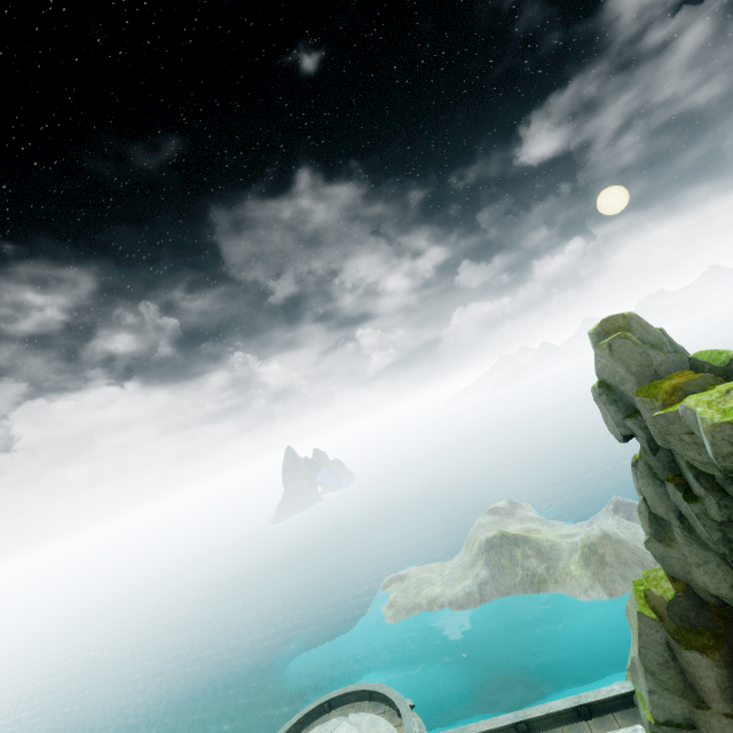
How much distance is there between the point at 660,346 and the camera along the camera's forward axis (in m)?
17.8

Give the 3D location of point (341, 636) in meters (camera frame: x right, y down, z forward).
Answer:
(-4.13, 45.28, 61.53)

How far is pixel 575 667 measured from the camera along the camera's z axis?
4125 centimetres

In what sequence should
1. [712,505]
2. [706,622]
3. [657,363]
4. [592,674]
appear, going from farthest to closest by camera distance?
[592,674] > [706,622] > [657,363] > [712,505]

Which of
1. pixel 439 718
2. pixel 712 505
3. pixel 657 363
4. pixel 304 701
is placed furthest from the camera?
pixel 304 701

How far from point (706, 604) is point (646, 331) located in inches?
568

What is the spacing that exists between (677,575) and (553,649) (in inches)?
1344

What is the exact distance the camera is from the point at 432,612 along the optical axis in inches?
2250

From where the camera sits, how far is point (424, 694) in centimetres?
4522

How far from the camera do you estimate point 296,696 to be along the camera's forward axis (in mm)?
57938

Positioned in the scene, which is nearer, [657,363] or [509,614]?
[657,363]

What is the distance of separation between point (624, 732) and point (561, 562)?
36281mm

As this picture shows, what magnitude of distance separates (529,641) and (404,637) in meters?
18.3

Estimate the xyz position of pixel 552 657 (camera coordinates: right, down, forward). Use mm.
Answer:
(22042, 34522, 43406)

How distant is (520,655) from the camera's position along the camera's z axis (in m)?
46.0

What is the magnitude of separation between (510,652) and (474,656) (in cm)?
493

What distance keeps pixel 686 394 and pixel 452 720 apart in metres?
47.2

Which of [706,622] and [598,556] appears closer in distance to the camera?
[706,622]

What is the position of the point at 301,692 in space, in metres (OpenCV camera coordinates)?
(-10.20, 51.37, 57.78)

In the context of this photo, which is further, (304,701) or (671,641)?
(304,701)

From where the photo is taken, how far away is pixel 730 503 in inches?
565

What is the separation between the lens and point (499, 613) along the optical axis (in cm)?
5216

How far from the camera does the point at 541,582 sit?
51906 millimetres
